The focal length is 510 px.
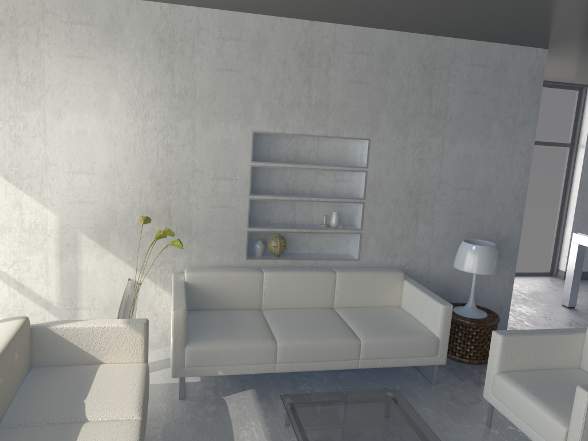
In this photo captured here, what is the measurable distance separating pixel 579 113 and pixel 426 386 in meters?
4.69

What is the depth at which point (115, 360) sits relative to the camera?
2824 mm

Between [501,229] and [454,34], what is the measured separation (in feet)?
5.59

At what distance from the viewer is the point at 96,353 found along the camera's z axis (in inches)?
110

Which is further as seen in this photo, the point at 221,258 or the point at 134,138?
the point at 221,258

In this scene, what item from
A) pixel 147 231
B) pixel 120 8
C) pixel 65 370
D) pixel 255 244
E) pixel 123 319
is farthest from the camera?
pixel 255 244

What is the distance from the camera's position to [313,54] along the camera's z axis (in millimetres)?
3784

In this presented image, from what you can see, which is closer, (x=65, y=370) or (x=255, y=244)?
(x=65, y=370)

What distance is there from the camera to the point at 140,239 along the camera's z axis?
3.75 metres

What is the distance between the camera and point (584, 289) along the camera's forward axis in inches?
249

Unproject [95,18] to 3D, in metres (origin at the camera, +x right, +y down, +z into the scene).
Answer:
(-1.33, -1.35, 3.41)

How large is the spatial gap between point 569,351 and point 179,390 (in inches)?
95.3

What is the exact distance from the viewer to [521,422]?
2.80 m

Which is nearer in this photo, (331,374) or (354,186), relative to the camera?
(331,374)

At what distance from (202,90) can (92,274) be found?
1557mm

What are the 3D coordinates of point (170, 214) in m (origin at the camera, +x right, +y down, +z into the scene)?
(-0.91, -0.04, 3.76)

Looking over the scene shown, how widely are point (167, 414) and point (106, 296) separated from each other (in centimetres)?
115

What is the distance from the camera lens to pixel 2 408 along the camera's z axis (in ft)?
7.34

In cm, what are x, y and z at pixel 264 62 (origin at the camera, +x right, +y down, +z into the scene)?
(-22, -115, 372)

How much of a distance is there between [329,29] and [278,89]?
0.59 metres

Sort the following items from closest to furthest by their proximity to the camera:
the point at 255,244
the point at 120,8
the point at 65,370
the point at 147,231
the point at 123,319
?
the point at 65,370
the point at 123,319
the point at 120,8
the point at 147,231
the point at 255,244

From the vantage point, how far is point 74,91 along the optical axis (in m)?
3.46

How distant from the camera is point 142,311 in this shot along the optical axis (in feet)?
12.6
